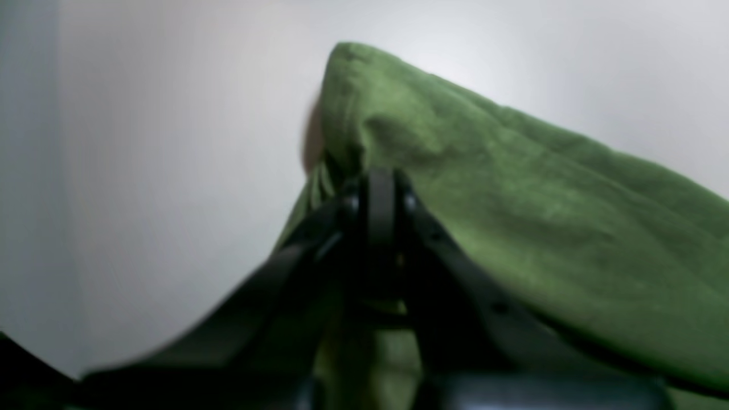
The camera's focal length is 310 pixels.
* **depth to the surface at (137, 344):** 12 cm.
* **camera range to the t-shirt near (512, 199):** 14 cm.
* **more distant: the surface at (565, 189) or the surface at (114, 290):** The surface at (565, 189).
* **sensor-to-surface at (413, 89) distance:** 14 cm.
